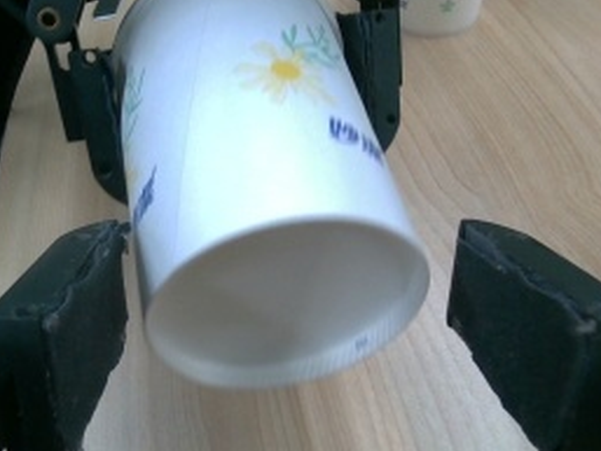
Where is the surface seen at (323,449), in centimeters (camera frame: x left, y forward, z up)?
(-0.8, 18.4, -8.1)

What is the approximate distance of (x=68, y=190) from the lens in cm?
28.5

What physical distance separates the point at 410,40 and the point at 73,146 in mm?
223

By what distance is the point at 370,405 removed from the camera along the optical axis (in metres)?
0.192

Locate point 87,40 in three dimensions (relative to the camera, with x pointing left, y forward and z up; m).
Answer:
(0.166, 0.380, 0.144)

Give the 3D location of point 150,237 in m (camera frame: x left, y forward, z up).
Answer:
(0.028, 0.094, -0.002)

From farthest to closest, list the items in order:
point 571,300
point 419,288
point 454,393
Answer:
point 454,393, point 419,288, point 571,300

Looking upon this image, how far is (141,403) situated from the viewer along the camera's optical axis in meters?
0.202

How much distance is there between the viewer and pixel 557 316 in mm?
71

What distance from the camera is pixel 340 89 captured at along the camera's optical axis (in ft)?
0.364

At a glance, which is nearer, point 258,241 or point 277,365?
point 258,241

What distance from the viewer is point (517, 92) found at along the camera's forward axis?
28.7cm

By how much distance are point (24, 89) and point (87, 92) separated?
0.289 m

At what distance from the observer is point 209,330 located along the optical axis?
10.3 cm

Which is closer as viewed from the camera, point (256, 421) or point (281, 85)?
point (281, 85)

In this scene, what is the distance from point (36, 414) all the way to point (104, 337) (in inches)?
0.68

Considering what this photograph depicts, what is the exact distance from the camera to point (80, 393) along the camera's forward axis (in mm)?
72

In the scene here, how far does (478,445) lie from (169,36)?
0.163m

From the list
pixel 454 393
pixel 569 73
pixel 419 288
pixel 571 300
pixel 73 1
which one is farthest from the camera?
pixel 569 73

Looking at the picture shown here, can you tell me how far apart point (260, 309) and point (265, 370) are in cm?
1.9

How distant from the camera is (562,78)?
0.289 m

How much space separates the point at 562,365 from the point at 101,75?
0.367ft

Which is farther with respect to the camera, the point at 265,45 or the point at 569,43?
the point at 569,43
